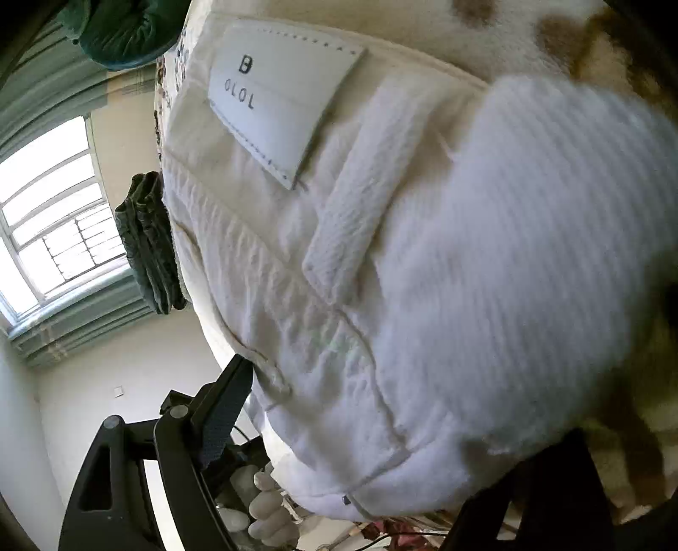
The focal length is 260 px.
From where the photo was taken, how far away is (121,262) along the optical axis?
1.67 meters

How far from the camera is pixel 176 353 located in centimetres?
196.9

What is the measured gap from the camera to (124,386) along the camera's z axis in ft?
5.27

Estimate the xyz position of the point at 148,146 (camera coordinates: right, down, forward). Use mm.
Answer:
(-1250, -916, 1210)

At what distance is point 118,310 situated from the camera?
1765 millimetres

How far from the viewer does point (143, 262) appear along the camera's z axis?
474mm

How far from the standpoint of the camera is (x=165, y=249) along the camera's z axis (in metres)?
0.51

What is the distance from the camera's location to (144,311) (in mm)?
1992

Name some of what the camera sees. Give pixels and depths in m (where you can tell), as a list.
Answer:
- white label (280,93)
- folded dark garment (148,242): 0.474 m
- window (47,225)

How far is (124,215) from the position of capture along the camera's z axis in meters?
0.42
